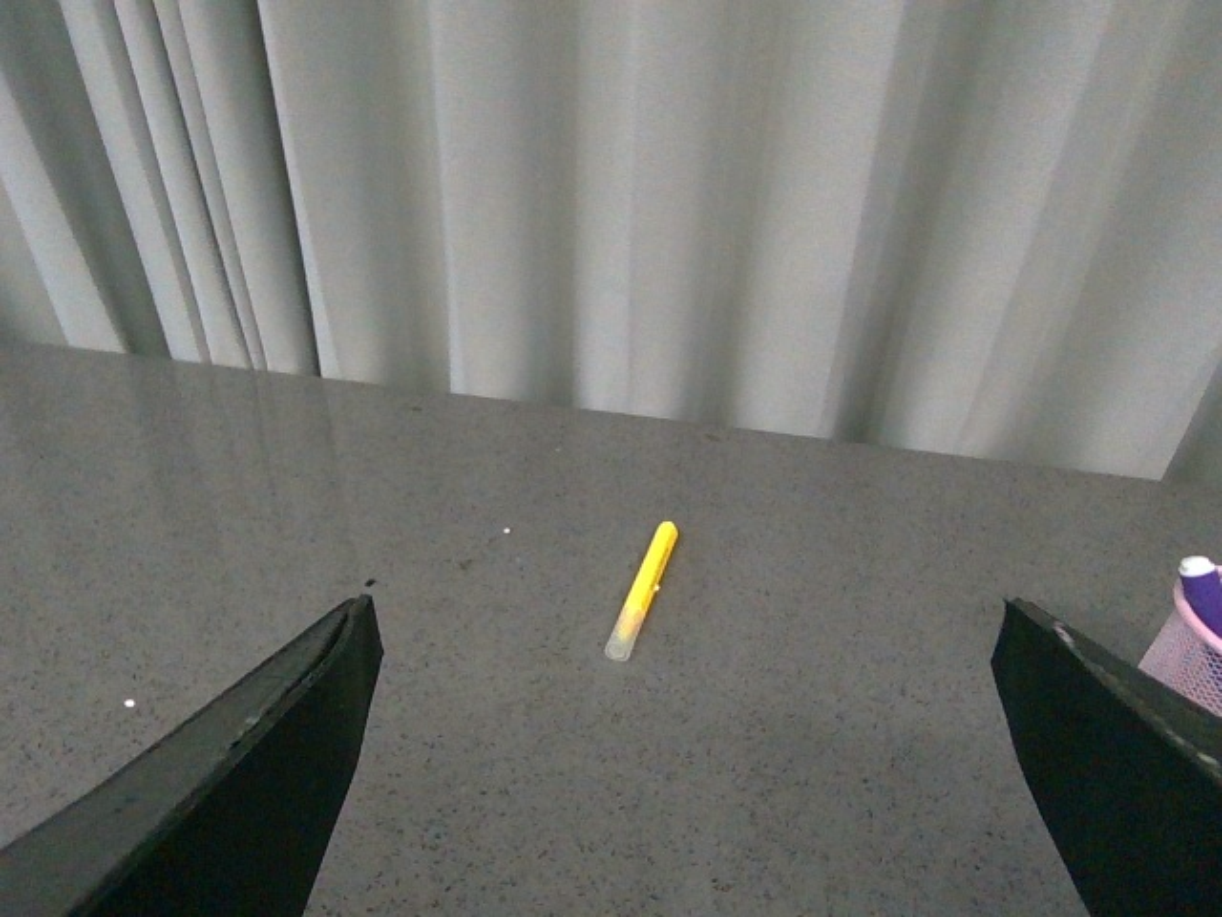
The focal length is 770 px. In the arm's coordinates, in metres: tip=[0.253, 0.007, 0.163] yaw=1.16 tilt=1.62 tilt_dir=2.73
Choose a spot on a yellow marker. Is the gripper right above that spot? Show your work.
Yellow marker: at (646, 581)
Where the gripper would land: below the image
Gap right in the image ≈ 0.021 m
Gap up in the image ≈ 0.332 m
Image right, in the arm's axes = (cos(yaw), sin(yaw)) = (cos(1.16), sin(1.16)) = (0.399, 0.917)
Image up, in the arm's axes = (-sin(yaw), cos(yaw)) = (-0.917, 0.399)
Move = gap right × image right + gap up × image up = 0.021 × (0.399, 0.917) + 0.332 × (-0.917, 0.399) = (-0.296, 0.152) m
Goal = tip + move = (0.253, 0.007) + (-0.296, 0.152) = (-0.043, 0.159) m
Length of the move = √((-0.296)² + 0.152²) = 0.333 m
Lined up (within 0.02 m)? 0.333 ≥ 0.02, so no
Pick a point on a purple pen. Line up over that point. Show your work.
Purple pen: at (1198, 574)
Where the gripper would land: below the image
Gap right in the image ≈ 0.288 m
Gap up in the image ≈ 0.229 m
Image right, in the arm's axes = (cos(yaw), sin(yaw)) = (cos(1.16), sin(1.16)) = (0.399, 0.917)
Image up, in the arm's axes = (-sin(yaw), cos(yaw)) = (-0.917, 0.399)
Move = gap right × image right + gap up × image up = 0.288 × (0.399, 0.917) + 0.229 × (-0.917, 0.399) = (-0.095, 0.355) m
Goal = tip + move = (0.253, 0.007) + (-0.095, 0.355) = (0.158, 0.362) m
Length of the move = √((-0.095)² + 0.355²) = 0.367 m
Lined up already (within 0.02 m)? 0.367 ≥ 0.02, so no
